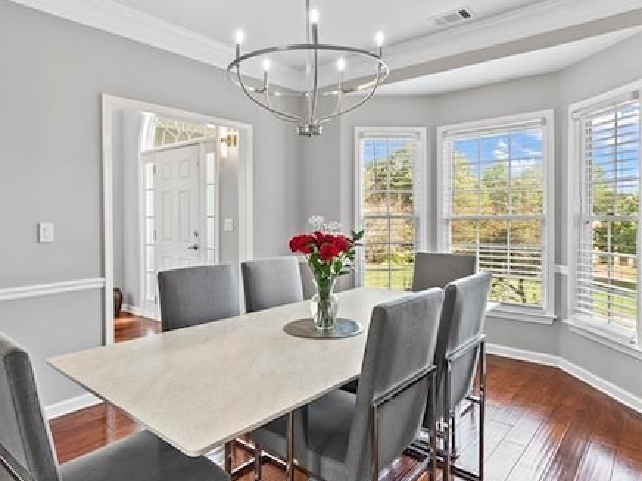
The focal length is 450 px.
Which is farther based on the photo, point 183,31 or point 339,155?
point 339,155

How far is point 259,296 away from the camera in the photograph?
107 inches

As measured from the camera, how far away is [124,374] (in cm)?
156

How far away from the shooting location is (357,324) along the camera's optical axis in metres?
2.23

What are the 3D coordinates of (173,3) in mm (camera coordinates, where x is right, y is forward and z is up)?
(-999, 2916, 1601)

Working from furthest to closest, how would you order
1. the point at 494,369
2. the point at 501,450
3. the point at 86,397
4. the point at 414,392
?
the point at 494,369 > the point at 86,397 > the point at 501,450 > the point at 414,392

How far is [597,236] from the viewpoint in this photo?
3.42 meters

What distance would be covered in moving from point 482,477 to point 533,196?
247 centimetres

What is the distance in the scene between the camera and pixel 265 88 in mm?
2089

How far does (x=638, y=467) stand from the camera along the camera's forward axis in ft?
7.83

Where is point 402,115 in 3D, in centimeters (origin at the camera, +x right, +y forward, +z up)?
(79, 429, 122)

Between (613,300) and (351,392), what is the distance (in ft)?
7.28

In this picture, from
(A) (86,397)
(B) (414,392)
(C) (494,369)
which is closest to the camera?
(B) (414,392)

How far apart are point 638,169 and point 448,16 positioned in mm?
1664

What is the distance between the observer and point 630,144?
120 inches

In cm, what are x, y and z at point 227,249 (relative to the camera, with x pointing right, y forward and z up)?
(-94, 449, -8)

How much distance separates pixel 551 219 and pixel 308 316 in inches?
96.8

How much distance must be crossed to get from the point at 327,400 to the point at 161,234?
4.15 metres

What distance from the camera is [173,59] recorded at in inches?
133

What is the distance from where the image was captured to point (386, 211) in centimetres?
438

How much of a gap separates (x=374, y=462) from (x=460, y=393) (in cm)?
81

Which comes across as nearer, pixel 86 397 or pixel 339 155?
pixel 86 397

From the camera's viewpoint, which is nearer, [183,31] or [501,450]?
[501,450]
